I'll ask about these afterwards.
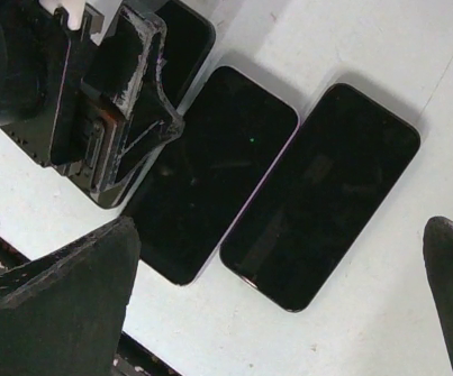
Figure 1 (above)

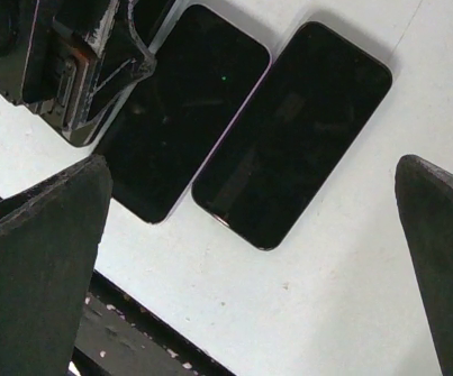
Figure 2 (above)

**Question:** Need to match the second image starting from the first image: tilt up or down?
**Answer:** down

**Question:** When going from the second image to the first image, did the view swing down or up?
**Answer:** up

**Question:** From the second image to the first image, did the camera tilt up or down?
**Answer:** up

